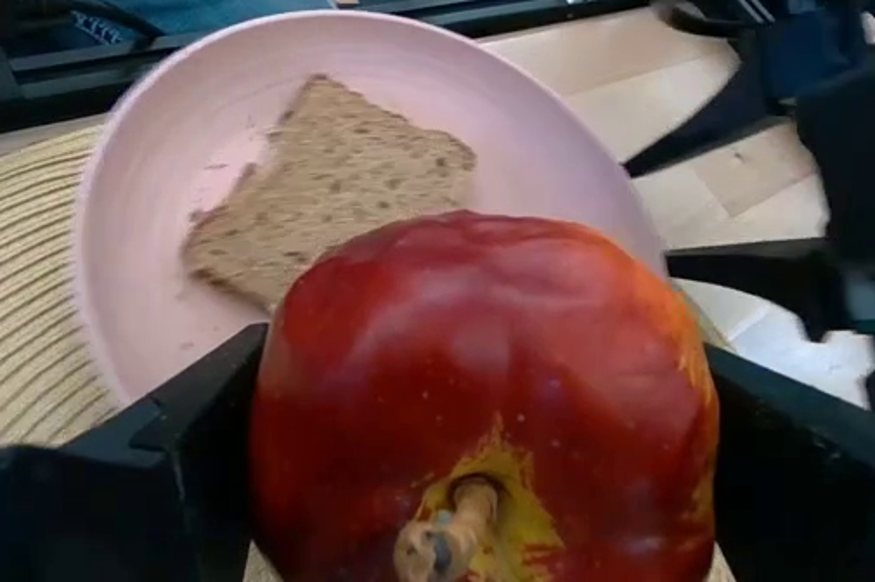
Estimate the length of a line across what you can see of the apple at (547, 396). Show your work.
True span ≈ 6.3 cm
Opposite edges: (255, 396), (716, 396)
Span in the image = 716 - 255 = 461 px
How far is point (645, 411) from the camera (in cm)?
7.0
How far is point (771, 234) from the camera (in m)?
0.313
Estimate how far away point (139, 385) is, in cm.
7.4
